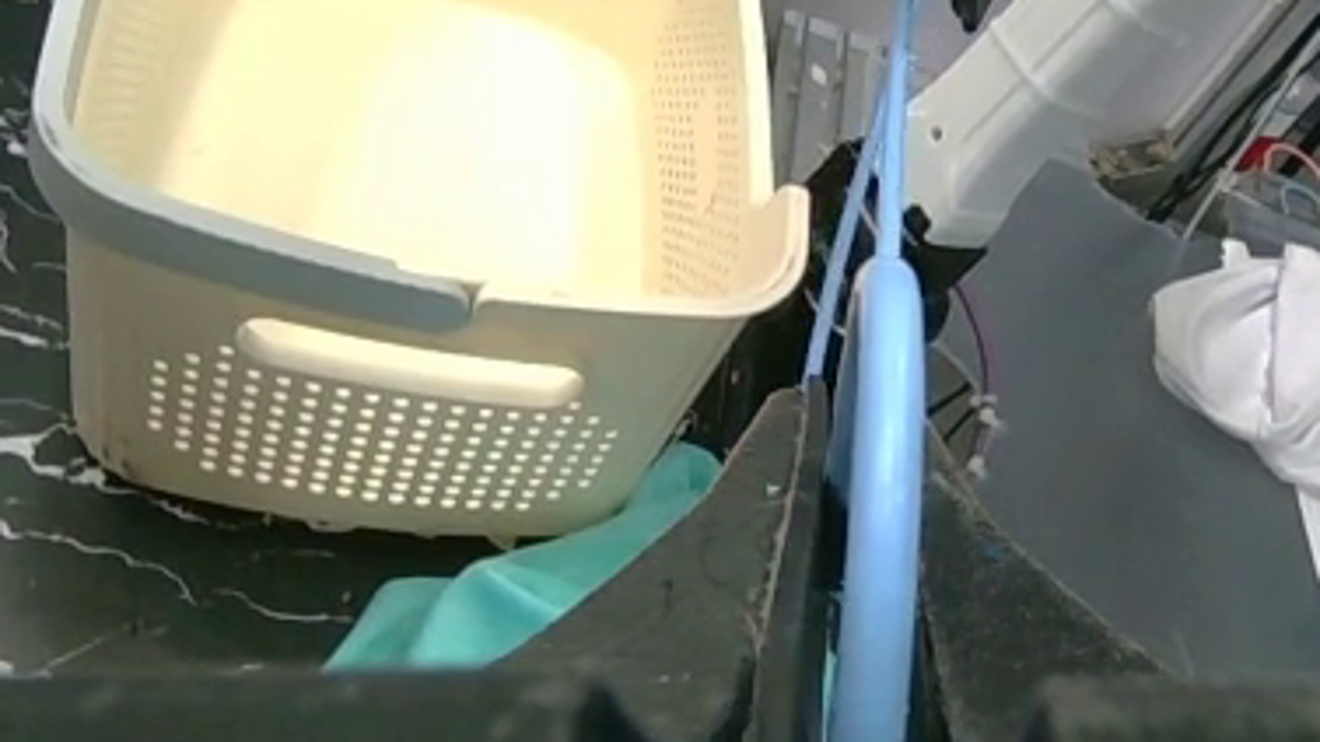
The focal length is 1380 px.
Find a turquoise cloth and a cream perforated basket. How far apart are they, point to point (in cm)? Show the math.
Turquoise cloth: pixel (477, 617), depth ≈ 48.7 cm
Cream perforated basket: pixel (397, 145), depth ≈ 71.0 cm
Difference in the image plane ≈ 21.3 cm
Depth difference = 71.0 - 48.7 = 22.3 cm
Total distance = √(difference in the image plane² + depth difference²) = √(21.3² + 22.3²) = 30.8 cm
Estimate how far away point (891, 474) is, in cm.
9.7
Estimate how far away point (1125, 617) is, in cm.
73.3
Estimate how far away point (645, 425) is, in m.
0.546
